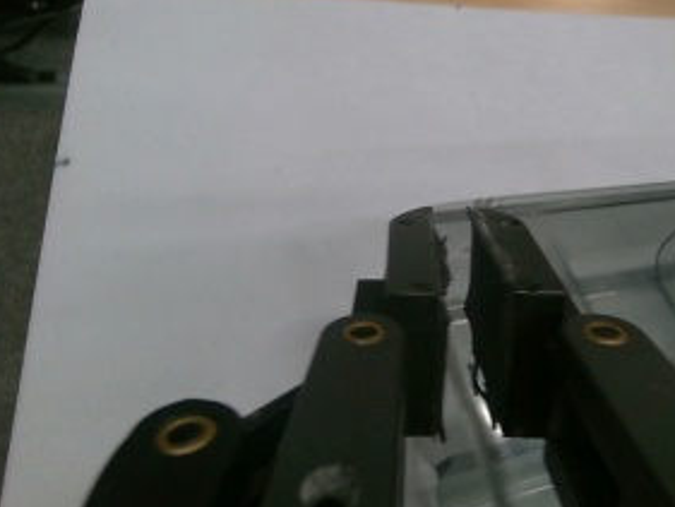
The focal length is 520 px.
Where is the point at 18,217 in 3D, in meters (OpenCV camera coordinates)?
(-0.508, -0.058, 0.898)

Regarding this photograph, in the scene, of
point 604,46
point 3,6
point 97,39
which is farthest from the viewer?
point 3,6

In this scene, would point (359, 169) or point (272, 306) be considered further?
point (359, 169)

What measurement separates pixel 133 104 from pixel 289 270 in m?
0.104

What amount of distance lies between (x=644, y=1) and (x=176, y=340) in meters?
0.447

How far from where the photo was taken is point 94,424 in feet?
0.505

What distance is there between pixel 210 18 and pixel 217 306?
0.165m

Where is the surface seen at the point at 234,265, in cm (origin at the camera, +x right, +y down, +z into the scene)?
(-3.5, 0.4, 18.7)

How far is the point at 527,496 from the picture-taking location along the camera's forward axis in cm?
14.5

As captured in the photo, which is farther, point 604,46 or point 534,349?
point 604,46

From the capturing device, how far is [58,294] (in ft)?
0.580

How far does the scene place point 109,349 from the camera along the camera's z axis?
6.55 inches

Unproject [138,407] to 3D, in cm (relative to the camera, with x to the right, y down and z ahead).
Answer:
(-5.6, 4.4, 15.7)

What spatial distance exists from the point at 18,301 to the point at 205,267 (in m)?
0.756

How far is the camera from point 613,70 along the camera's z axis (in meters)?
0.293

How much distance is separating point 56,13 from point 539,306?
139.4cm

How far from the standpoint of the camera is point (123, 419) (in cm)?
15.5

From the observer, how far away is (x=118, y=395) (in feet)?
0.520

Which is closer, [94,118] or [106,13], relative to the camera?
[94,118]

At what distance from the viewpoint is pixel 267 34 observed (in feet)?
0.876

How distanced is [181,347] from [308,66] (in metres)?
0.154

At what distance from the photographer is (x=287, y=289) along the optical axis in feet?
0.603

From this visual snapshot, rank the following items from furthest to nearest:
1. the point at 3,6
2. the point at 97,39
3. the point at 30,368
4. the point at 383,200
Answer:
the point at 3,6
the point at 97,39
the point at 383,200
the point at 30,368
